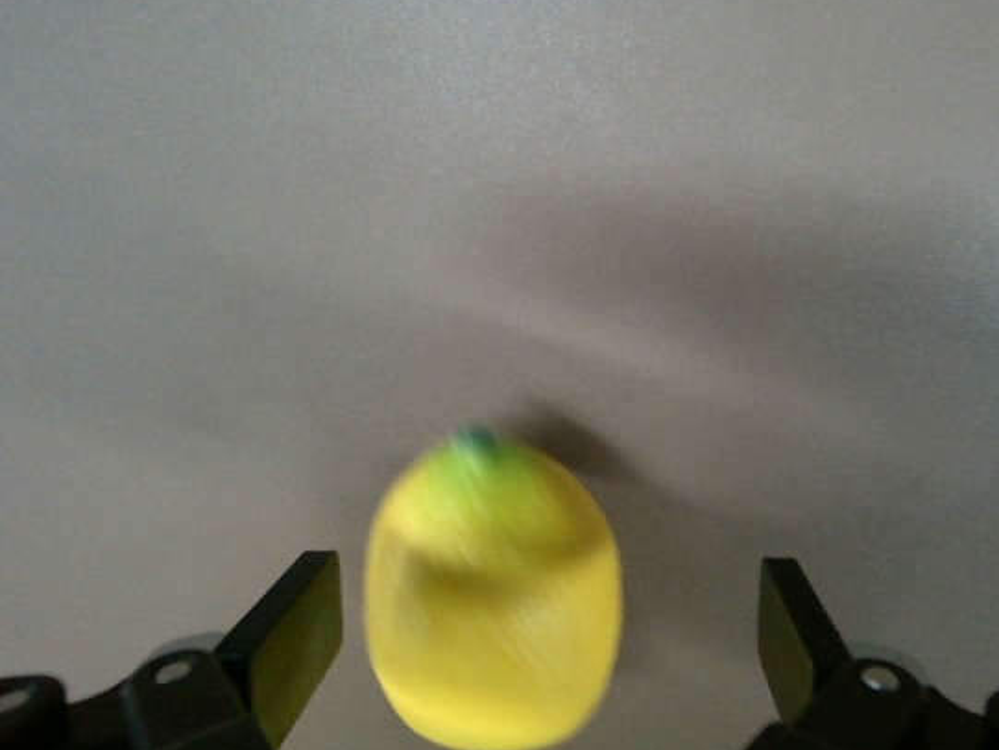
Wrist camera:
[INFO] the lemon at (493, 593) L/R: left
